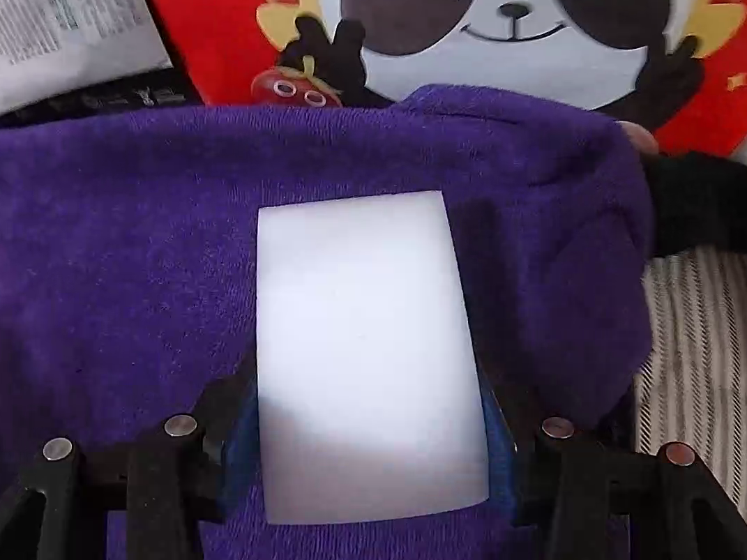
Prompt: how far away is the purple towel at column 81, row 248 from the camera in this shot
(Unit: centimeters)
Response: 15.0cm

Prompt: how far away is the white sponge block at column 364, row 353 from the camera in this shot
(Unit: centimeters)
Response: 9.5cm

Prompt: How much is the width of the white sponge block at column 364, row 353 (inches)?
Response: 2.0in

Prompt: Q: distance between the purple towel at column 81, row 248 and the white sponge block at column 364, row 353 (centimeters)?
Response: 13.3cm

